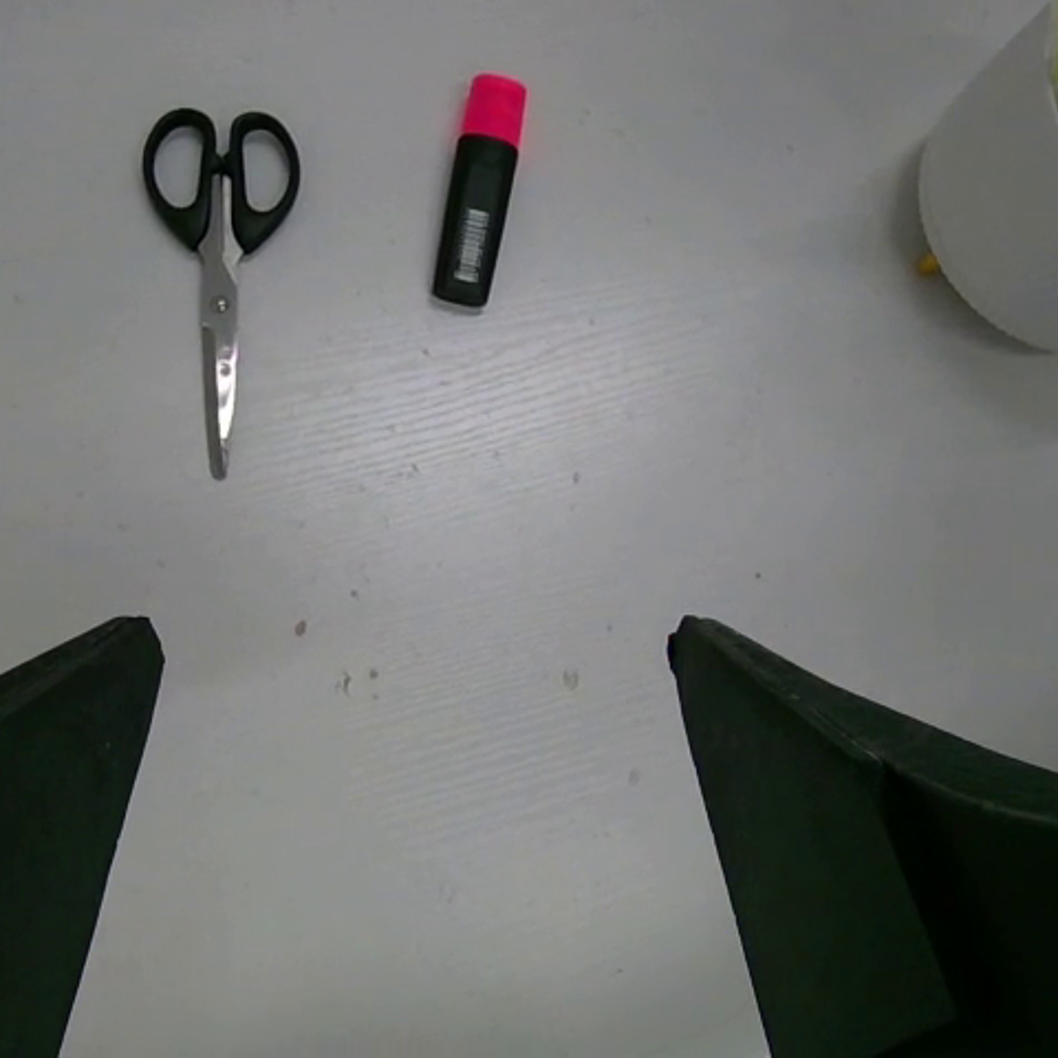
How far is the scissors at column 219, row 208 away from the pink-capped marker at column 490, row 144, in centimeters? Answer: 11.8
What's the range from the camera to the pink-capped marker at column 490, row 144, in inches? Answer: 14.5
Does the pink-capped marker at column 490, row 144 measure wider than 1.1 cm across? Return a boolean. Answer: True
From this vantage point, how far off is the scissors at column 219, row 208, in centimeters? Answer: 35.4
